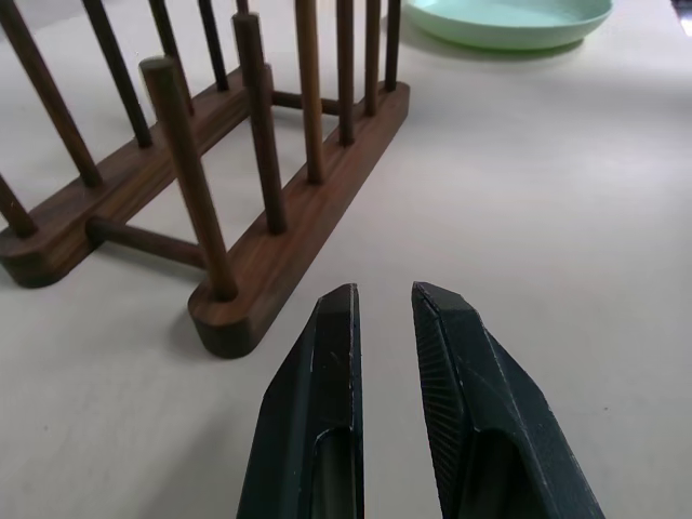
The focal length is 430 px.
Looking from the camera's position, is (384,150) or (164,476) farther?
(384,150)

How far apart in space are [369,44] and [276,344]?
0.159 m

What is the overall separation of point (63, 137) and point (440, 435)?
195 millimetres

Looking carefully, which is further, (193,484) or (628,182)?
(628,182)

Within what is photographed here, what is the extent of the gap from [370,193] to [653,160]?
0.536 feet

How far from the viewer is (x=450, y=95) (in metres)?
0.298

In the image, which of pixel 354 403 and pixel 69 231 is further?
pixel 69 231

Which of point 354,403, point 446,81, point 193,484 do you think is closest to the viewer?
point 354,403

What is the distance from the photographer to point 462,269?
181 mm

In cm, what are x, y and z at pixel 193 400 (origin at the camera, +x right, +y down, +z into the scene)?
(-5.0, 4.6, 14.1)

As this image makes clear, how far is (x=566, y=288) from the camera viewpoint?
0.566ft

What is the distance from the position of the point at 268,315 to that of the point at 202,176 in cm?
6.0

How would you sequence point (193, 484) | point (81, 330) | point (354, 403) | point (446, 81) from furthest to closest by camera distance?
1. point (446, 81)
2. point (81, 330)
3. point (193, 484)
4. point (354, 403)

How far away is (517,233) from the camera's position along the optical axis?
196 millimetres

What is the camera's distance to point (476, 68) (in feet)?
1.087

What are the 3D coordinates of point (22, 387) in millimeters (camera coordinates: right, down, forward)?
(-111, 43, 144)

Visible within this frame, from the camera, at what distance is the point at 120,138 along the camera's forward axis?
26.8 centimetres

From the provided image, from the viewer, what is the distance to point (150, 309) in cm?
16.9

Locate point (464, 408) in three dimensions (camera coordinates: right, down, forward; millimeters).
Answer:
(17, 21, 62)

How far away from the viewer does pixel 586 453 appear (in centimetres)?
12.7

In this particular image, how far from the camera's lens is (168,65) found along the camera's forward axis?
9.6cm

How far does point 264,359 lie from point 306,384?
3.54 inches
